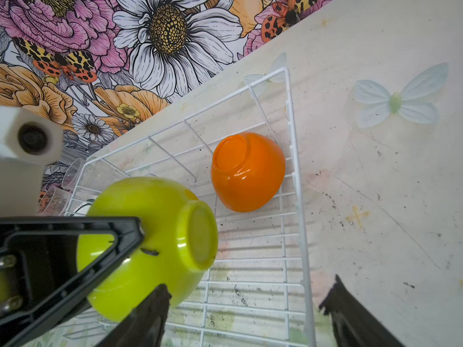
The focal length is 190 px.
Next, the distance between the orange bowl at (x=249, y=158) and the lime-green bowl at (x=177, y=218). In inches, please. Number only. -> 5.1
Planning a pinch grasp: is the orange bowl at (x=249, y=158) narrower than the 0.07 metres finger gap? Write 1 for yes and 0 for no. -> 0
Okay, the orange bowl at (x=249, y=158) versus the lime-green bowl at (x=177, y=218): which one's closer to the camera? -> lime-green bowl
